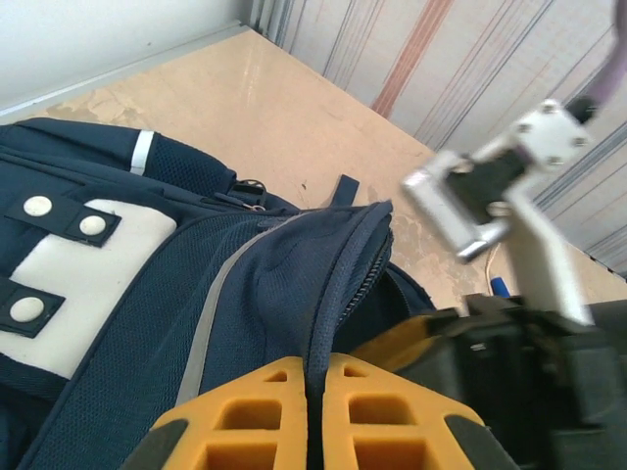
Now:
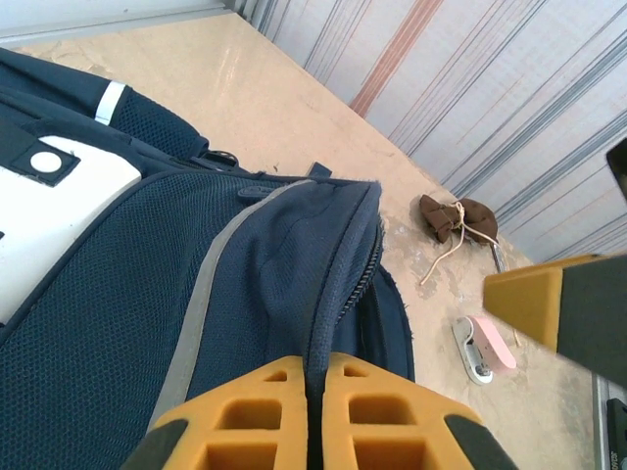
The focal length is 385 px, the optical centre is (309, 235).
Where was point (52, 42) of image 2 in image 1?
[87, 93]
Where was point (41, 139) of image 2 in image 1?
[86, 204]
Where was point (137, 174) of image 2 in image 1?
[172, 223]
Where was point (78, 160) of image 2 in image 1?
[119, 218]
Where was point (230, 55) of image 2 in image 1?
[250, 74]
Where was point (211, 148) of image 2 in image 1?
[239, 178]
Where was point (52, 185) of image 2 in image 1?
[99, 246]
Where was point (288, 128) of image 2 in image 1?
[313, 142]
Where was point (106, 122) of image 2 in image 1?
[141, 172]
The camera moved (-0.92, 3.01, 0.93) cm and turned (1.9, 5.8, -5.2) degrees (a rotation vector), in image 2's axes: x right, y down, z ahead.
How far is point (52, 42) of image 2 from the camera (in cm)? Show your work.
Same point in image 1: (87, 93)
Lens distortion: small
Corrected for the turn = (87, 93) rotated by (-1.9, -5.8, 5.2) degrees = (49, 76)
Parallax in y = 76 − 42 = 34 px
Pixels from centre = 76 − 235 = -159 px
Depth = (focal length × move down − pixels from centre × move ahead) ÷ parallax = (385 × 3.01 − (-159) × 0.93) ÷ 34 = (1158.85 − (-147.87)) ÷ 34 = 1306.72 ÷ 34 = 38.4 cm
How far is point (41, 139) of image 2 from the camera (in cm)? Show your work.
Same point in image 1: (86, 204)
Lens distortion: small
Corrected for the turn = (86, 204) rotated by (-1.9, -5.8, 5.2) degrees = (35, 192)
Parallax in y = 192 − 139 = 53 px
Pixels from centre = 192 − 235 = -43 px
Depth = (focal length × move down − pixels from centre × move ahead) ÷ parallax = (385 × 3.01 − (-43) × 0.93) ÷ 53 = (1158.85 − (-39.99)) ÷ 53 = 1198.84 ÷ 53 = 22.6 cm
